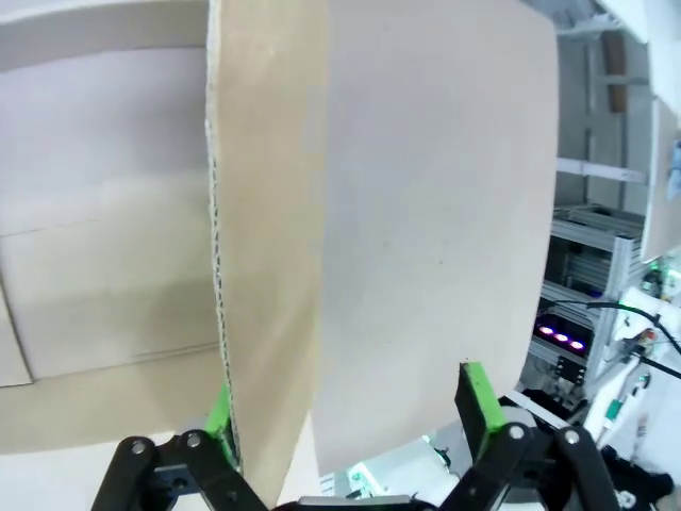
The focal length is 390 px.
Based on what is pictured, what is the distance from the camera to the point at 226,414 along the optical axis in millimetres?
112

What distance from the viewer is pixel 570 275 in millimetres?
1485

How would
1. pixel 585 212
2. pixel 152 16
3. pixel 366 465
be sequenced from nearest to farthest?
1. pixel 152 16
2. pixel 366 465
3. pixel 585 212

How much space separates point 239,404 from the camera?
11.5cm

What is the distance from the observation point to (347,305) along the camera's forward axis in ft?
1.185

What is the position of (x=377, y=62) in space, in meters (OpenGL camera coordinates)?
(0.032, 0.178, -0.303)

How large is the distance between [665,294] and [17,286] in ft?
6.716

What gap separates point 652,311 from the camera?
3.385 feet

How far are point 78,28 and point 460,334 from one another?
0.497 metres

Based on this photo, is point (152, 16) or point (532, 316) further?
point (532, 316)

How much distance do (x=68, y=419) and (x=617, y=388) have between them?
1.699 m

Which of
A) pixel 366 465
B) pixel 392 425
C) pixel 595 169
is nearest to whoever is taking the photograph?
pixel 392 425

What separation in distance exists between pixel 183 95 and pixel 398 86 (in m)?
0.187

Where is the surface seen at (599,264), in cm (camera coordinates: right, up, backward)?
(108.4, 0.7, -135.9)

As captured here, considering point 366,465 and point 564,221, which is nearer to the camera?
point 366,465

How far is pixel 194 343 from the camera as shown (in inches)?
11.73

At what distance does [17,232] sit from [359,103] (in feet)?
0.960

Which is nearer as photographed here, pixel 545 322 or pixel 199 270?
pixel 199 270

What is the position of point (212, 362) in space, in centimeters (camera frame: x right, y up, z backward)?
(-10.4, -7.7, -29.1)

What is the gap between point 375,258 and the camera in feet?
1.184

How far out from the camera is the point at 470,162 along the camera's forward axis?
38.5cm

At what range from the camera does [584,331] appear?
4.830 ft

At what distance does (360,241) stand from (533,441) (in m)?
0.267
